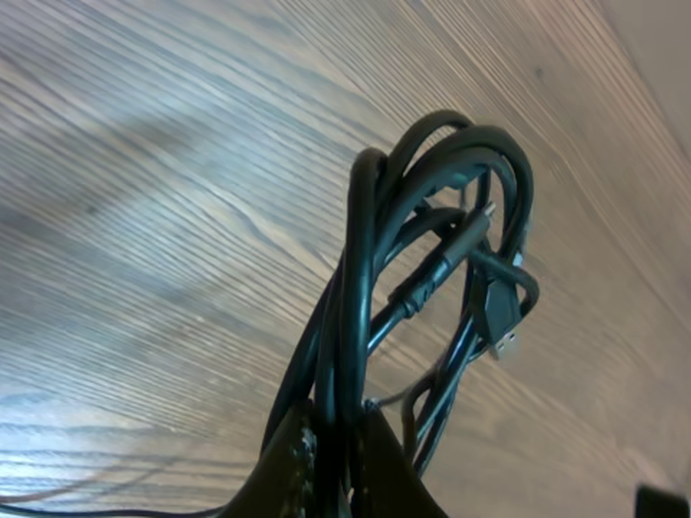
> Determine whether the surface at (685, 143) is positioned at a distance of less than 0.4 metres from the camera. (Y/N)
N
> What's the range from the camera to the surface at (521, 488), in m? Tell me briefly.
From where the picture was taken, the surface at (521, 488) is about 0.559 metres away.
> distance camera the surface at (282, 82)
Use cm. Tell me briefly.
The surface at (282, 82) sits 32.3 centimetres from the camera.
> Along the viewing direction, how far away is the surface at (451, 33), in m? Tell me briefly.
The depth of the surface at (451, 33) is 0.389 metres.
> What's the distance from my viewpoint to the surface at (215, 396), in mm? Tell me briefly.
The camera is separated from the surface at (215, 396) by 338 millimetres.
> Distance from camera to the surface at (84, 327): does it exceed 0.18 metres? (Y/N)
Y
